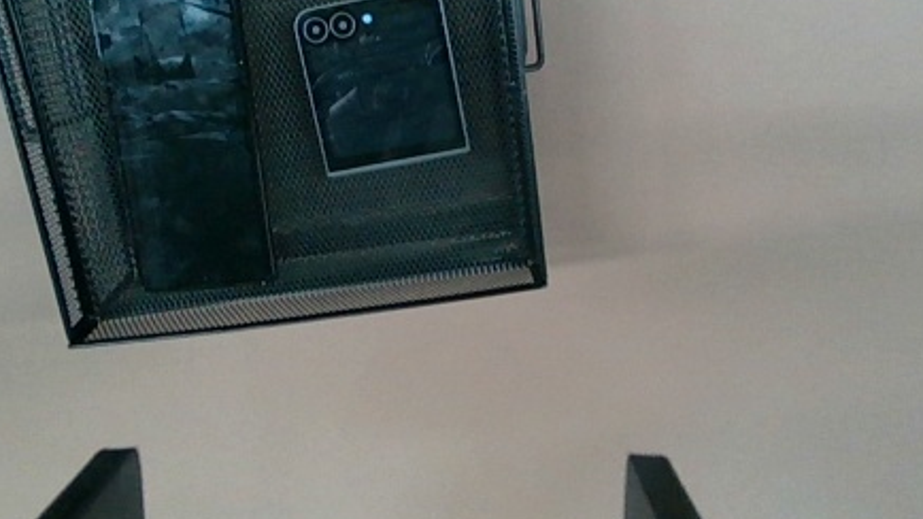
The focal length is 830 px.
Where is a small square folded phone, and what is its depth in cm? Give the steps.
Position in the image: (379, 81)
Endpoints: (308, 93), (452, 66)
Size in the image = sqrt((452 - 308)^2 + (93 - 66)^2) = 147 px
Actual size: about 7.1 cm
Distance = focal length * actual size / size in the image = 830 * 7.1 / 147 = 40.1 cm
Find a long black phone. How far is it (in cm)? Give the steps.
Position in the image: (179, 130)
Endpoints: (115, 144), (250, 126)
Size in the image = sqrt((250 - 115)^2 + (144 - 126)^2) = 136 px
Actual size: about 6.8 cm
Distance = focal length * actual size / size in the image = 830 * 6.8 / 136 = 41.5 cm
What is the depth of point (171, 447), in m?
0.60
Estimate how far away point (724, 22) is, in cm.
53.2
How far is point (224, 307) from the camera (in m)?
0.43
